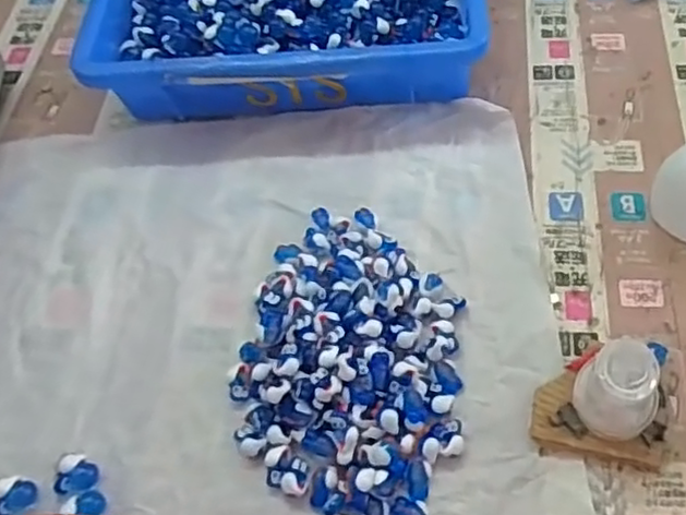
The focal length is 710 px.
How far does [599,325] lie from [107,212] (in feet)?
0.957

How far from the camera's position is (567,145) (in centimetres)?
41.8

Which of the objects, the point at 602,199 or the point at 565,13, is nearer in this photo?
the point at 602,199

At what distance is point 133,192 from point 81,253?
0.150ft

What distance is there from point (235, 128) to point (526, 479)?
273 millimetres

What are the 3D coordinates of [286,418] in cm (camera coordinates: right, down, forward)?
(-2.4, 7.5, 35.9)

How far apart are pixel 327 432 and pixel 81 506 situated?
11.4cm

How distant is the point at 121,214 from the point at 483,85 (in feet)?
0.778

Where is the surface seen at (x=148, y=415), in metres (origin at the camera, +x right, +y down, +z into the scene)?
(-0.092, 0.075, 0.387)

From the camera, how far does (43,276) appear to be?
0.436m

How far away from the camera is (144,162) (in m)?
0.465

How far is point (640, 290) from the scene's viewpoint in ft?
1.201

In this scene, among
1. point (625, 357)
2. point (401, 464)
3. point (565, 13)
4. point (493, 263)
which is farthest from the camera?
point (565, 13)

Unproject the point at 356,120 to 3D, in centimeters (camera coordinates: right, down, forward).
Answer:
(1.0, -8.8, 44.8)

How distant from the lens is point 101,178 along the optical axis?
463 millimetres

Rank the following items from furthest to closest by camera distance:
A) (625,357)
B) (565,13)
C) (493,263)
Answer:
(565,13) > (493,263) > (625,357)

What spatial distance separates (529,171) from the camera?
413 mm

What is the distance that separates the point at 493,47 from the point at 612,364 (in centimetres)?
25.5

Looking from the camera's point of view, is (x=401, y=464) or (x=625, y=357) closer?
(x=625, y=357)

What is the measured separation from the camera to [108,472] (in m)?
0.375

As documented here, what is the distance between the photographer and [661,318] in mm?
357

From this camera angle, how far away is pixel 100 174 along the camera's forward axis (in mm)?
465

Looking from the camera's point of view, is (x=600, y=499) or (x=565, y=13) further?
(x=565, y=13)
